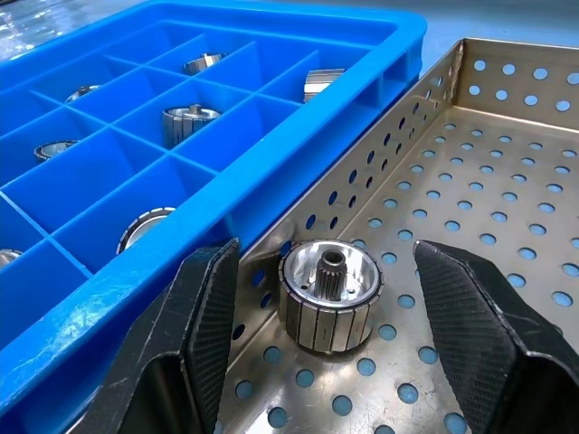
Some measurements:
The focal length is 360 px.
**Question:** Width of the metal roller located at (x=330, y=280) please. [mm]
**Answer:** 31

